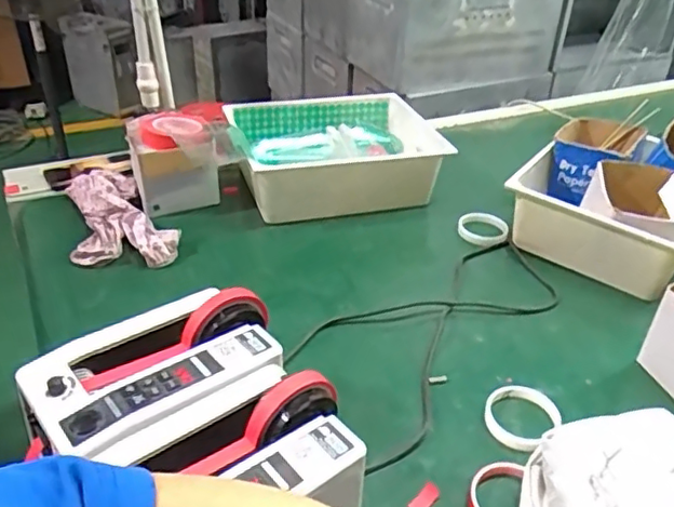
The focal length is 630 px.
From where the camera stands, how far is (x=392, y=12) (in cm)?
166.5

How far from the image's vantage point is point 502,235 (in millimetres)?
1072

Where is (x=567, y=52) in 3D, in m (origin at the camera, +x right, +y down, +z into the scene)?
(0.731, -0.637, 1.972)

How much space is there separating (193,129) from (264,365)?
1.967 feet

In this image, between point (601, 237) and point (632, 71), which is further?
point (632, 71)

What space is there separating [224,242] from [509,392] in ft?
1.676

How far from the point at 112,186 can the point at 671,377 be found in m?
0.874

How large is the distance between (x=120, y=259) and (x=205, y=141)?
0.760 ft

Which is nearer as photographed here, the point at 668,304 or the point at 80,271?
the point at 668,304

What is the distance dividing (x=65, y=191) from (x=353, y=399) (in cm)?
65.8

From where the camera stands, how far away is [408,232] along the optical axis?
1114 mm

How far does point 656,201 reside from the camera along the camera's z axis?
3.443 ft

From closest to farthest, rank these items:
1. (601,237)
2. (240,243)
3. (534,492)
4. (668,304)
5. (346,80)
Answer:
1. (534,492)
2. (668,304)
3. (601,237)
4. (240,243)
5. (346,80)

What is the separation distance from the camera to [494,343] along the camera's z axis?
0.863m

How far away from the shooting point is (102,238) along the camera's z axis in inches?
38.89

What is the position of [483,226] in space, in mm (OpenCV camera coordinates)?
(258, -48, 1108)

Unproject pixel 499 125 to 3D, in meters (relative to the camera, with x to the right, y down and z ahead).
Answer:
(0.371, -0.291, 1.427)

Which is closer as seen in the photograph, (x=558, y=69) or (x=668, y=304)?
(x=668, y=304)

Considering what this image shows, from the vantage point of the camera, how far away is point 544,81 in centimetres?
195.1

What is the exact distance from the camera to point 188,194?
3.583 feet

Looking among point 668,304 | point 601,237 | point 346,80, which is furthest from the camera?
point 346,80

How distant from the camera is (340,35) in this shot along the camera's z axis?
6.357 feet

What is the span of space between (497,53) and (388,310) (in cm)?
121.6
